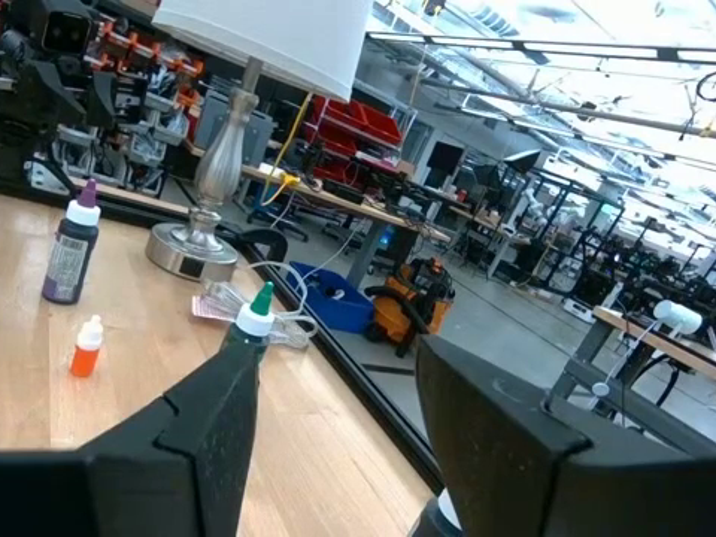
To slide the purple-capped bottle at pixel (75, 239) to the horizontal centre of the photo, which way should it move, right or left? Right
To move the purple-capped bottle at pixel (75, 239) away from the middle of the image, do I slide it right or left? Left
